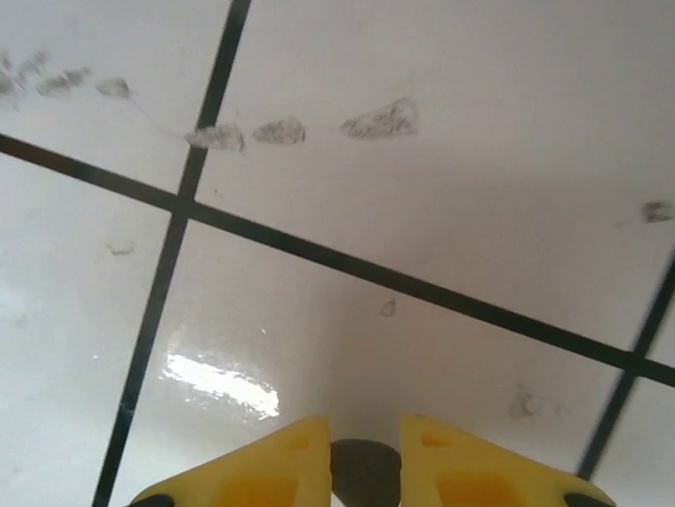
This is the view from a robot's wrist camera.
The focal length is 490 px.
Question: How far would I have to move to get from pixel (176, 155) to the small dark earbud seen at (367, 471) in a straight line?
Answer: approx 0.074 meters

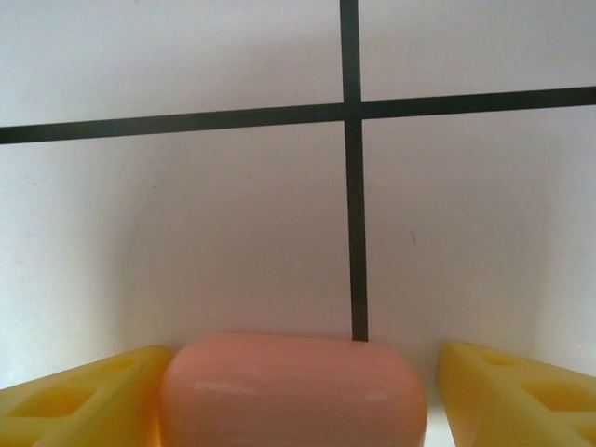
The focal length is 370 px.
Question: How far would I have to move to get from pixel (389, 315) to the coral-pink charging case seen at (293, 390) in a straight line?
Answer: approx 0.030 meters

